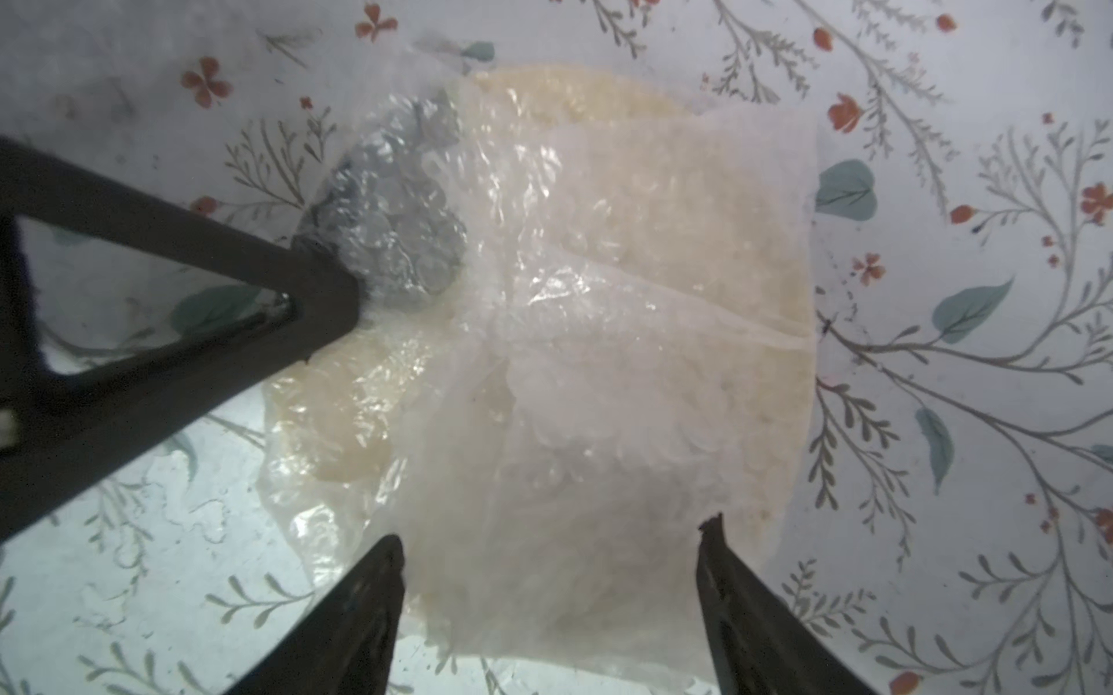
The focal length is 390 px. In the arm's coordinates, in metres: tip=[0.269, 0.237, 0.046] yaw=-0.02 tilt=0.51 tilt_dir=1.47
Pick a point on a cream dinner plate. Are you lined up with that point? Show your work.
Cream dinner plate: pixel (337, 415)
Where the gripper would land: (549, 510)
Offset right in the picture ≈ -0.067 m
Offset up in the picture ≈ 0.029 m
Picture right, in the arm's axes = (cos(yaw), sin(yaw)) = (cos(-0.02), sin(-0.02)) = (1.000, -0.020)
Picture up, in the arm's axes = (-sin(yaw), cos(yaw)) = (0.020, 1.000)
Move = offset right * picture right + offset up * picture up = -0.067 * (1.000, -0.020) + 0.029 * (0.020, 1.000) = (-0.066, 0.030) m
New position = tip + move = (0.269, 0.237) + (-0.066, 0.030) = (0.203, 0.267) m
Length of the move = sqrt((-0.066)^2 + 0.030^2) = 0.072 m
Lined up (within 0.02 m)? 0.072 >= 0.02, so no
